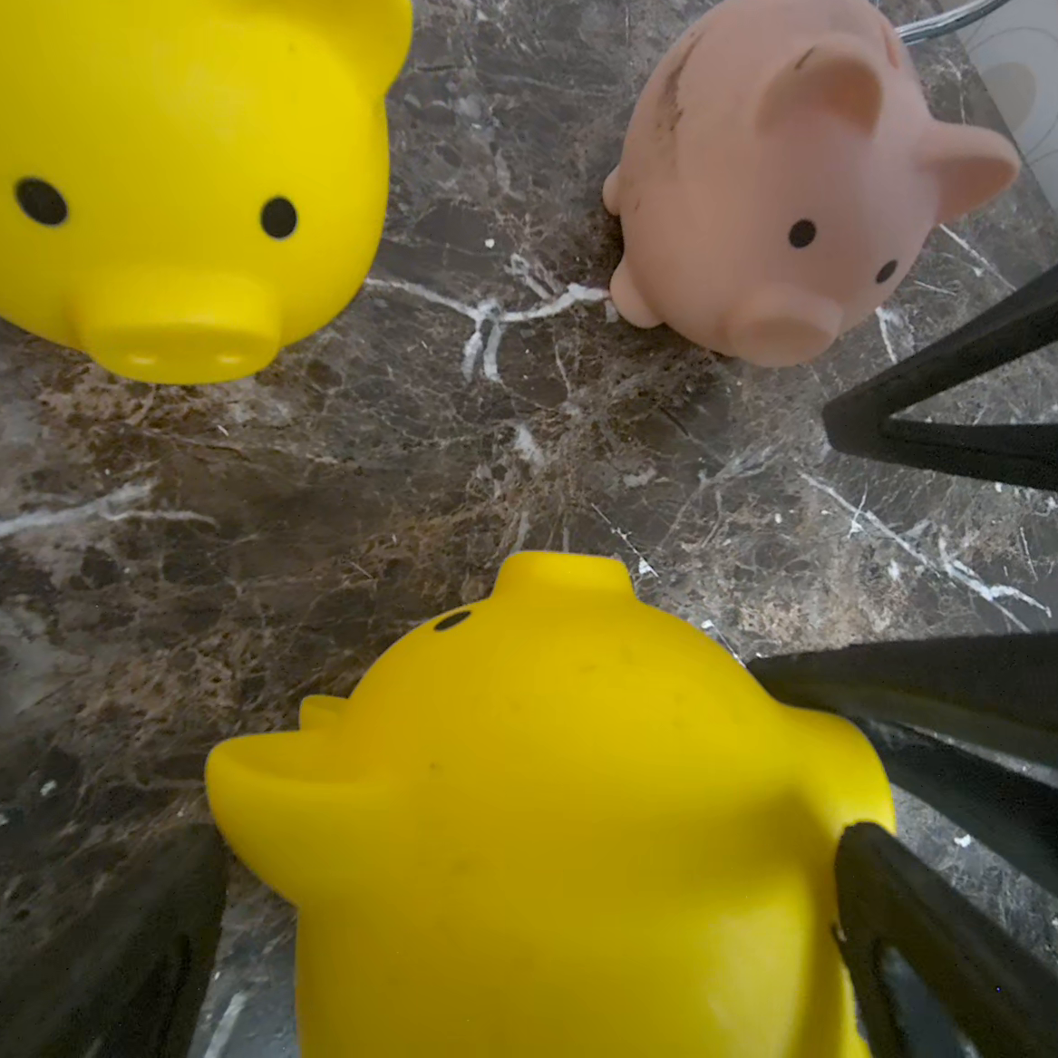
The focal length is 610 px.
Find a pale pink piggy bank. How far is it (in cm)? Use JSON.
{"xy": [784, 183], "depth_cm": 17.7}
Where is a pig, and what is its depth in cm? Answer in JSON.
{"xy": [126, 134], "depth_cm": 9.8}
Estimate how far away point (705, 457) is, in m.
0.25
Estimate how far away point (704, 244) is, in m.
0.20
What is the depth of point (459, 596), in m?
0.19
